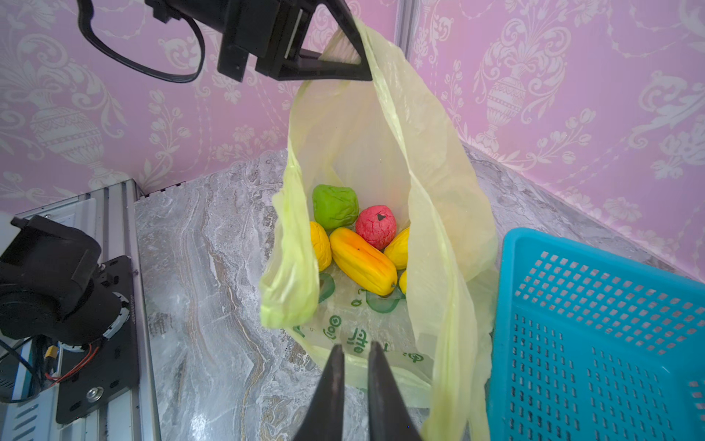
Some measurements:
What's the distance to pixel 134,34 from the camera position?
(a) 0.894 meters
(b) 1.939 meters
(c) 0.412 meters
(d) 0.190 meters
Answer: c
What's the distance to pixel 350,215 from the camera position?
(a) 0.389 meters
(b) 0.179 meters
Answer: a
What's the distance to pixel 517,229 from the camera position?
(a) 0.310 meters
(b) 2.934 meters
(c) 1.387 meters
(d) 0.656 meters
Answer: a
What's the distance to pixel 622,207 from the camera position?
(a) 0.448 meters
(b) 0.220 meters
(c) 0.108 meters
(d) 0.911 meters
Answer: a
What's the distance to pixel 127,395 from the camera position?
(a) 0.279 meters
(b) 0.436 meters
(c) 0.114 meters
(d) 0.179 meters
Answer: a
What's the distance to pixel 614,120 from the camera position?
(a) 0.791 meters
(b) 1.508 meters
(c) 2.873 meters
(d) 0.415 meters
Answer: d
